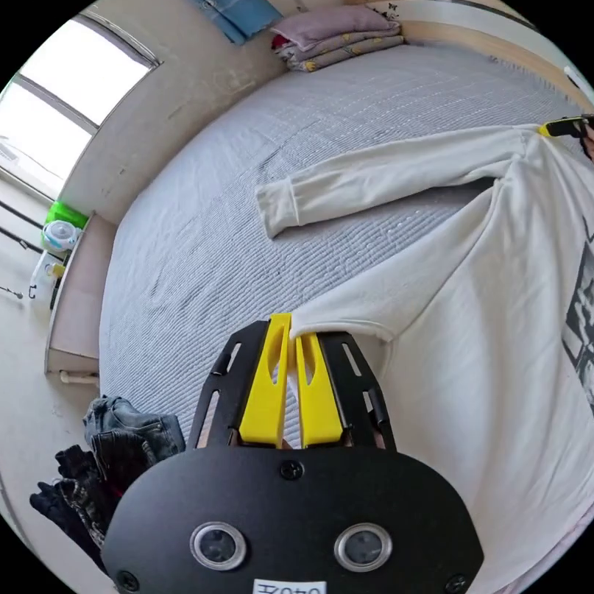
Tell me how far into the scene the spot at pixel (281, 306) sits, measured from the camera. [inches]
Somewhere near 11.1in.
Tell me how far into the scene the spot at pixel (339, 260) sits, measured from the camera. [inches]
Somewhere near 10.6in.
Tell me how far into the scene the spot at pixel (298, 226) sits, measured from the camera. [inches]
Somewhere near 12.7in.
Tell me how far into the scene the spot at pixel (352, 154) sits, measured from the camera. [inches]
Somewhere near 11.3in.
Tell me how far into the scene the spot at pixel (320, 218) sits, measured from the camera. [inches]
Somewhere near 11.6in.
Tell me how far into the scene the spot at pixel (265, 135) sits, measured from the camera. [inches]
Somewhere near 20.3in.
